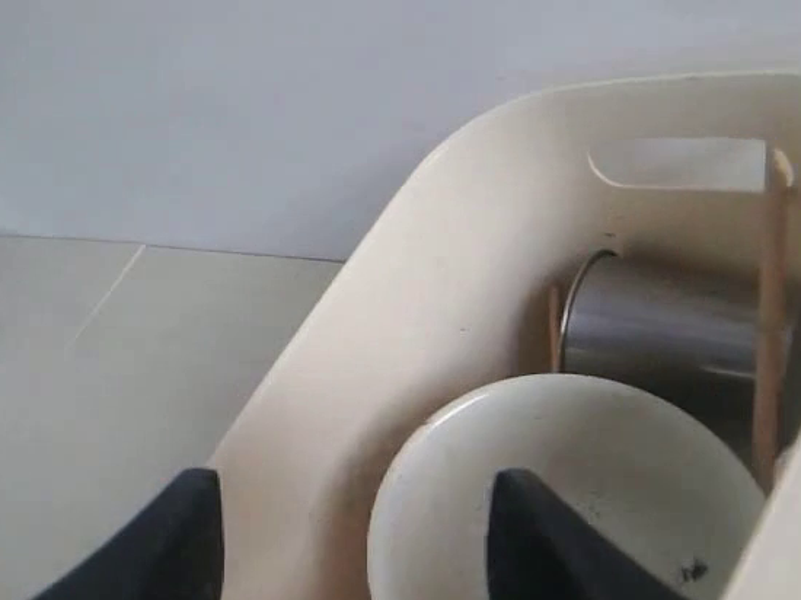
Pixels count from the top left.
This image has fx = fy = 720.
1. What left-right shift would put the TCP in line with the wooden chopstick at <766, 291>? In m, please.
Right 0.155 metres
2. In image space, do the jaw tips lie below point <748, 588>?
No
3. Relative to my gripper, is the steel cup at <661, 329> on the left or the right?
Right
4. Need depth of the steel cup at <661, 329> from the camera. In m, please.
About 0.286 metres
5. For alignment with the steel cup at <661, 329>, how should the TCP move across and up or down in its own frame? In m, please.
Right 0.123 metres, down 0.030 metres
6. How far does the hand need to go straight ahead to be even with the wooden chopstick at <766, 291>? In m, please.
About 0.155 metres
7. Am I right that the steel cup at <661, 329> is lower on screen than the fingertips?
No
